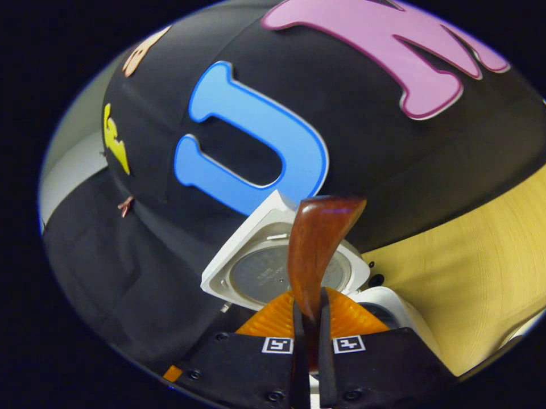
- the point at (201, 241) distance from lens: 63.5 cm
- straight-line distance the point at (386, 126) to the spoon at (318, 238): 22.4 cm
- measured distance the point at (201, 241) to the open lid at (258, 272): 46.3 cm
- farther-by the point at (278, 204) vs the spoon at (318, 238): 10.3 cm
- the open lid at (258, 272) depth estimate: 24.9 cm
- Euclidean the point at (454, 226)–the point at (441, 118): 35.9 cm
